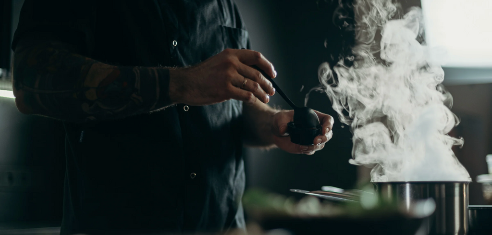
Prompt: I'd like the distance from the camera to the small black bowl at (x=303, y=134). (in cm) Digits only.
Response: 97.9

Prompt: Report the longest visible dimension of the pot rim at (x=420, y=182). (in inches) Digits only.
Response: 6.2

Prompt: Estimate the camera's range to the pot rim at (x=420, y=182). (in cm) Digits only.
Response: 77.0

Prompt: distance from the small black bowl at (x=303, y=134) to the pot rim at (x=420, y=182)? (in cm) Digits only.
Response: 27.0

